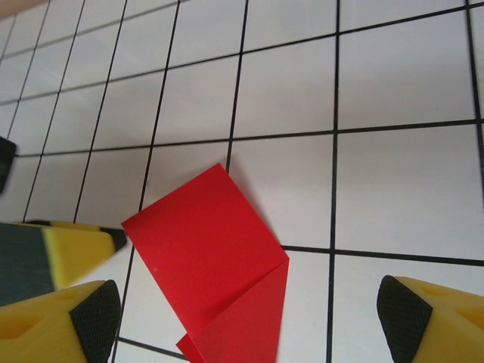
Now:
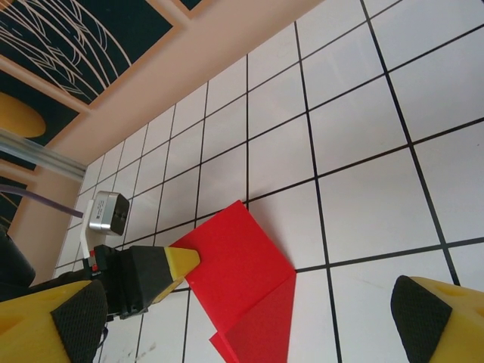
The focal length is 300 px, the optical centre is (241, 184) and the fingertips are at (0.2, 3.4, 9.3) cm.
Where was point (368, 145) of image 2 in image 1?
[418, 107]
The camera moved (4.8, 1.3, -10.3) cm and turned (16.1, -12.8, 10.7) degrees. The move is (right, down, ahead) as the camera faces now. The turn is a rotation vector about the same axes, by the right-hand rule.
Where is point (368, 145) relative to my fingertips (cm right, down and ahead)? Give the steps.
Match in image 1: (418, 107)
Lens distortion: small
With the camera's turn undone = (418, 107) rotated by (-16.1, 12.8, -10.7) degrees = (498, 146)
Parallax in x = 498 − 368 = 130 px
Pixels from centre = 498 − 241 = 257 px
Depth = (focal length × move right − pixels from centre × move ahead) ÷ parallax = (300 × 4.8 − 257 × (-10.3)) ÷ 130 = (1440 − (-2647.1)) ÷ 130 = 4087.1 ÷ 130 = 31.4 cm
Right of the camera = (x − centre x) × depth ÷ focal length = (368 − 241) × 31.4 ÷ 300 = 13.3 cm
Down from the camera = (y − centre y) × depth ÷ focal length = (145 − 184) × 31.4 ÷ 300 = -4.1 cm
Offset = (right, down, depth) − fingertips = (13.3, -4.1, 31.4) − (0.2, 3.4, 9.3) = (13.1, -7.5, 22.1) cm
Between the fingers? no
